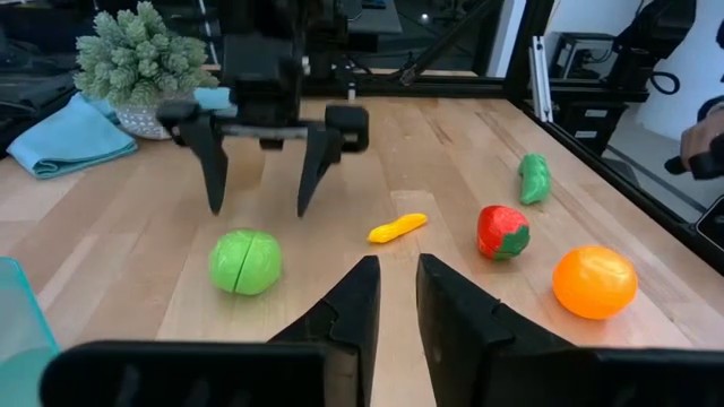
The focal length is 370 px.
1. Which direction, right or left, should a viewer glance to move from the green ball located at (244, 259) over to the orange fruit located at (594, 275) in this picture?
Right.
2. A person stands opposite the camera, facing it. Is 'reach left from the green ball located at (244, 259)' the right advice for getting the orange fruit located at (594, 275)?
Yes.
